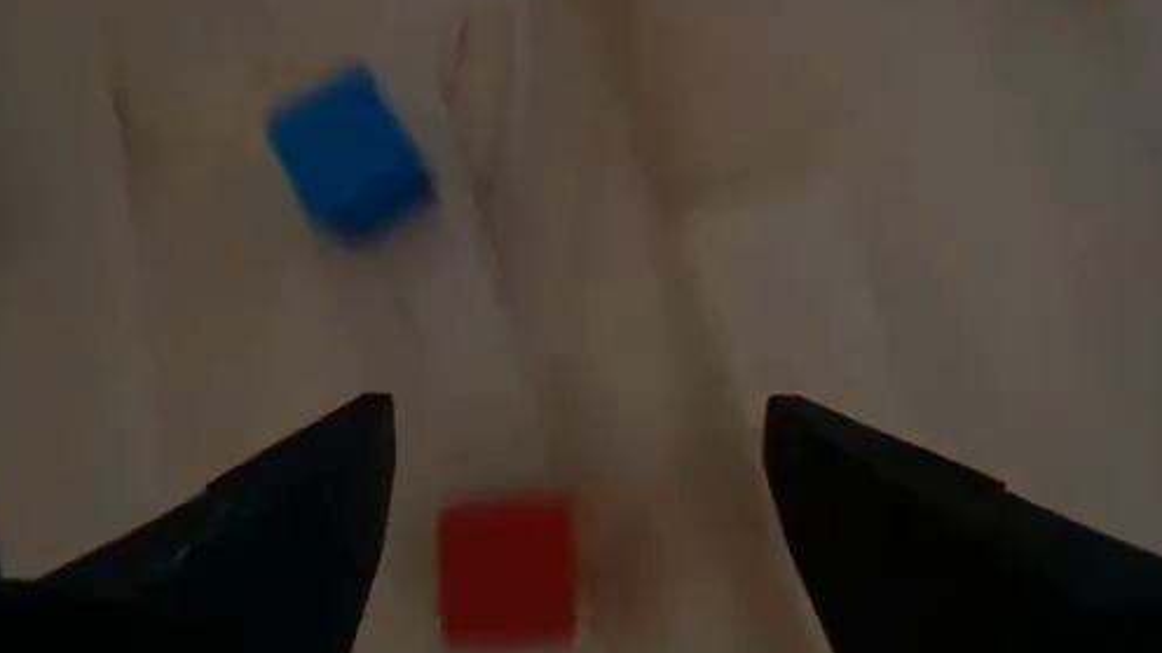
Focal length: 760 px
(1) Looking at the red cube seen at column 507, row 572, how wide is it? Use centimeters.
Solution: 3.1 cm
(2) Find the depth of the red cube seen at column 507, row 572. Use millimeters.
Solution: 167 mm
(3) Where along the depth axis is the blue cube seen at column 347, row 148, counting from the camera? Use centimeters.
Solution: 18.3 cm
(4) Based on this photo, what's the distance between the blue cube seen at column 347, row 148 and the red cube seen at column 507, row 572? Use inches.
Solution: 4.1 in
